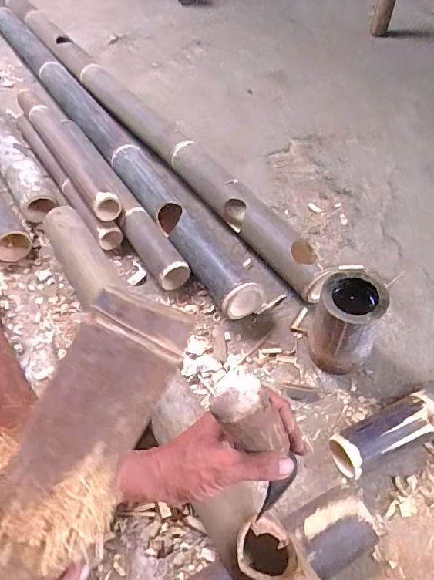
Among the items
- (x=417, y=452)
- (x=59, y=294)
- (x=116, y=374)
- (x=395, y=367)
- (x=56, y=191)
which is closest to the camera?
(x=116, y=374)

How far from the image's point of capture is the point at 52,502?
24.1 centimetres

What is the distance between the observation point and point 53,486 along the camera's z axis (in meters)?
0.243

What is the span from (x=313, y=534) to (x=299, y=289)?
383mm

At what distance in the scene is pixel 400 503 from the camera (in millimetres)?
581

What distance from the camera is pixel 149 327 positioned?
264 mm

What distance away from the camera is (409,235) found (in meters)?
0.896

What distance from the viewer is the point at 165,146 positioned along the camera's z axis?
103.3cm

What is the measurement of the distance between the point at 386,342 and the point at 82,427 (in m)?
0.614

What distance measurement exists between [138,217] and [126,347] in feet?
2.086

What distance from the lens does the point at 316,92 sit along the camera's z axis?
128.1 centimetres

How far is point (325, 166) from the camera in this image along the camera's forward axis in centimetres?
107.8

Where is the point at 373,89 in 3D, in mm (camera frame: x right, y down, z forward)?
(514, -659, 1439)

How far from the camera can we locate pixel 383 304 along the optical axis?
1.988ft

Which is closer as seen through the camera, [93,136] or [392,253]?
[392,253]

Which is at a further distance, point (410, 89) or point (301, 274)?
point (410, 89)

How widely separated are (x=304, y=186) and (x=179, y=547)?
0.788 m

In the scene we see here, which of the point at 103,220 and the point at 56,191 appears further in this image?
the point at 56,191

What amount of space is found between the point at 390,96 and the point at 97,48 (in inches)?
39.77

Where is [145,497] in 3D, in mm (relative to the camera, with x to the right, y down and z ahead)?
(-61, 176, 365)

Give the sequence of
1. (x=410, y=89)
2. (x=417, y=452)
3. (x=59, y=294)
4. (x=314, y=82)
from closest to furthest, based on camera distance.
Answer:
1. (x=417, y=452)
2. (x=59, y=294)
3. (x=314, y=82)
4. (x=410, y=89)

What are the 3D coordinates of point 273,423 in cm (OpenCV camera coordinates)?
(4.7, 11.2, 36.4)

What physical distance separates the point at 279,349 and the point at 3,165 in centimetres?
72.8
